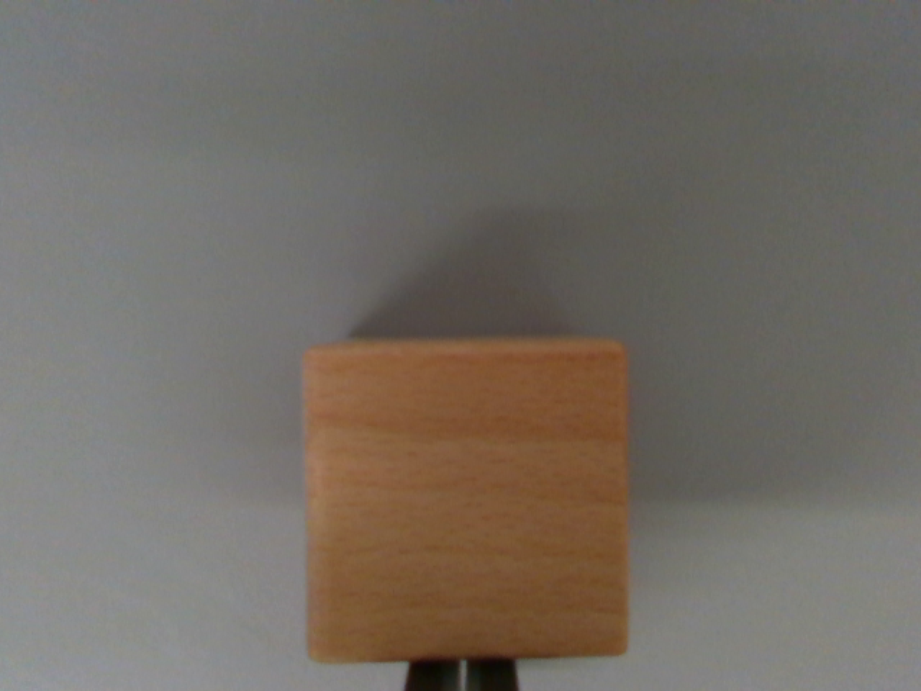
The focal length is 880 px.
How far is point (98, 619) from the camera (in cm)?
15.8
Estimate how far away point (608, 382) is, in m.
0.118
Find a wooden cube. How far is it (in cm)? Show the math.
Position in the image: (466, 498)
Opposite edges: (307, 503), (626, 496)
Span in pixels = sqrt((626 - 307)^2 + (503 - 496)^2) = 319 px
Physical span: about 4.3 cm
Distance = focal length * physical span / span in pixels = 880 * 4.3 / 319 = 11.9 cm
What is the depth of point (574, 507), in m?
0.118
